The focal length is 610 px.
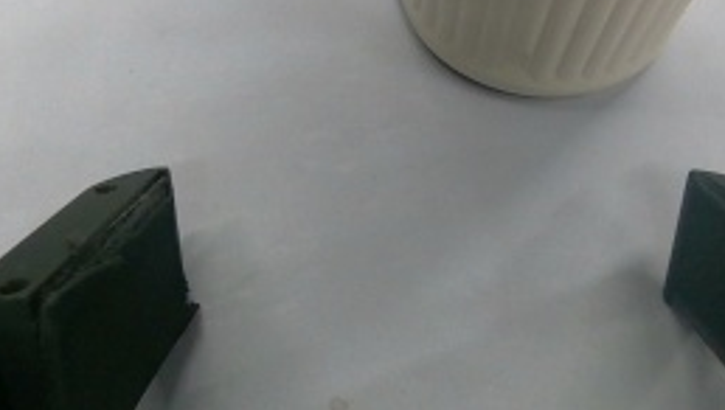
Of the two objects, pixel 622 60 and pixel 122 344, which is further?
pixel 622 60

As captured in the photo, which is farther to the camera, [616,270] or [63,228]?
[616,270]

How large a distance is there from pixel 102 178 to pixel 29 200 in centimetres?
1.3

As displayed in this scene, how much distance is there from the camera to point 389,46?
4.95 inches

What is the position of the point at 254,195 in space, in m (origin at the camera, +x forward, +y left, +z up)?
(0.113, 0.020, 0.002)

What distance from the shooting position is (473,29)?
10.9cm

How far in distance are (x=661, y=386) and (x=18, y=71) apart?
0.438 ft

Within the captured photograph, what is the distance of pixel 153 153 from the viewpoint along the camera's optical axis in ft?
0.383

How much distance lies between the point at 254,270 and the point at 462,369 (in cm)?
3.9

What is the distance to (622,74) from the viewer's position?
4.58 inches

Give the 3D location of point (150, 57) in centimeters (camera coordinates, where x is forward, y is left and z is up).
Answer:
(12.6, 4.3, 3.0)

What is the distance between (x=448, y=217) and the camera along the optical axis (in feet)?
0.361

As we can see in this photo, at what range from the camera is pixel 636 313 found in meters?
0.102

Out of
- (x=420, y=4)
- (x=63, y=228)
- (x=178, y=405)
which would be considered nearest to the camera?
(x=63, y=228)

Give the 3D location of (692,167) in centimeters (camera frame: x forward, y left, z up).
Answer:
(11.3, -6.3, 0.7)

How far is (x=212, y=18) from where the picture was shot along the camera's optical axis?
12.9 cm

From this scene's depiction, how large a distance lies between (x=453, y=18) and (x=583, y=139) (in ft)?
0.111

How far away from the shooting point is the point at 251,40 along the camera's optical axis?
12.7cm

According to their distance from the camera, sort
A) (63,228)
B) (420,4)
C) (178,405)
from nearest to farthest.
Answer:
(63,228), (178,405), (420,4)

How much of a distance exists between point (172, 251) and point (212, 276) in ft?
0.057

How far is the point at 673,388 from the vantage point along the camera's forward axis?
9.6 cm

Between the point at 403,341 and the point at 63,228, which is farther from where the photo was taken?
the point at 403,341
